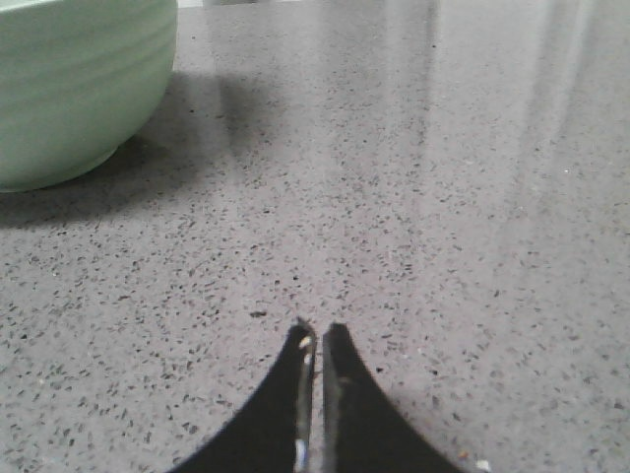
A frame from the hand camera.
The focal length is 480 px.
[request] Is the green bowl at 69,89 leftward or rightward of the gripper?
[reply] left
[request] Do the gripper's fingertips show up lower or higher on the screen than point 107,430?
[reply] higher
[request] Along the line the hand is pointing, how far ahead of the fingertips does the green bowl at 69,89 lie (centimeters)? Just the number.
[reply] 11.0
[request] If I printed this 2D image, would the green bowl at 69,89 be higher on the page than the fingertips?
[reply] yes
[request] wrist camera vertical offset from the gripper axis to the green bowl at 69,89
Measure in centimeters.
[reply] up by 5.3
